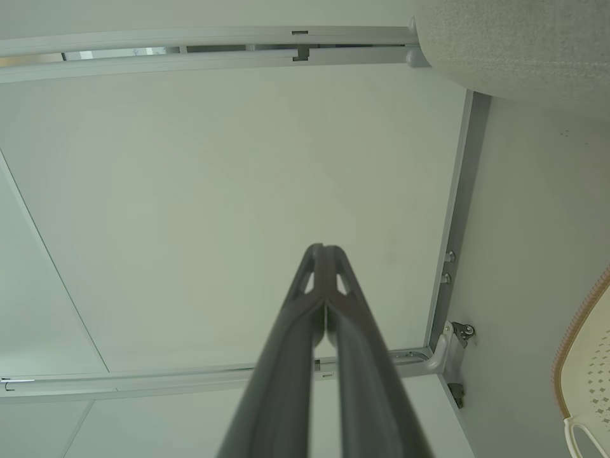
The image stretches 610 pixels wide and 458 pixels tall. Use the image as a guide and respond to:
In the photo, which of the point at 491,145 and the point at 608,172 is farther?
the point at 491,145

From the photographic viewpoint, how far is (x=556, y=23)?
182 mm

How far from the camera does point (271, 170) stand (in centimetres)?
82.1

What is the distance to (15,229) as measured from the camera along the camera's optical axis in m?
0.860

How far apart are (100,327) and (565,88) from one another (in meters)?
1.260

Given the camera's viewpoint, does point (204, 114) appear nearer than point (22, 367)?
Yes

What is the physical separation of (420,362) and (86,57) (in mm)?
1246

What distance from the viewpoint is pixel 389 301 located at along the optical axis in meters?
1.032

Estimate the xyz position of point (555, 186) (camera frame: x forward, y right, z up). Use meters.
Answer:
(0.583, 0.489, 0.084)

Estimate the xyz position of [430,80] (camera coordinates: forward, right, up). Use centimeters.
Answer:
(73.1, 30.1, 35.5)

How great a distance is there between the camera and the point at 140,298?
98.3cm

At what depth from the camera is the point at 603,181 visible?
0.484 metres

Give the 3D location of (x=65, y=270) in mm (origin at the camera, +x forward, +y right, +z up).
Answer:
(928, -709, -122)

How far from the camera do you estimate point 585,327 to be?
38.4 centimetres

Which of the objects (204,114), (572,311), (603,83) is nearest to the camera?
(603,83)

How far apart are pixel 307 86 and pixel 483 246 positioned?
635mm

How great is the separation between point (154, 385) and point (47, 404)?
0.349 m

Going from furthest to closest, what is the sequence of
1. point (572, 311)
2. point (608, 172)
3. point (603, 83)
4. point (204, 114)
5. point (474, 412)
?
point (474, 412)
point (204, 114)
point (572, 311)
point (608, 172)
point (603, 83)

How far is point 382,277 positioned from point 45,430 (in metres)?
1.151

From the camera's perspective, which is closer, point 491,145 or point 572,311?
point 572,311

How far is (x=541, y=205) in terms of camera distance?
625 millimetres

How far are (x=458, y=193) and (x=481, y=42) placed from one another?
0.710 meters

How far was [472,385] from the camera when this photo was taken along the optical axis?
0.950m
